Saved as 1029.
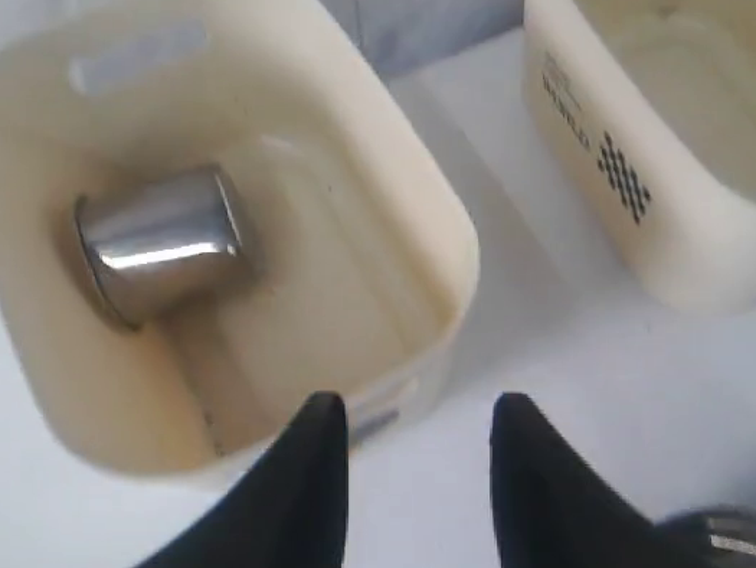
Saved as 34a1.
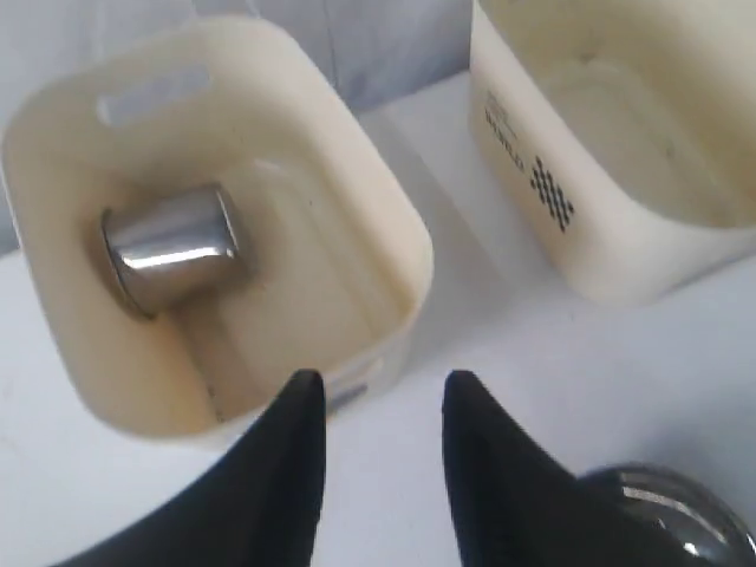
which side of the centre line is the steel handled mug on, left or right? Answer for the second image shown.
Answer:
left
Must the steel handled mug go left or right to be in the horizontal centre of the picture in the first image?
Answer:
right
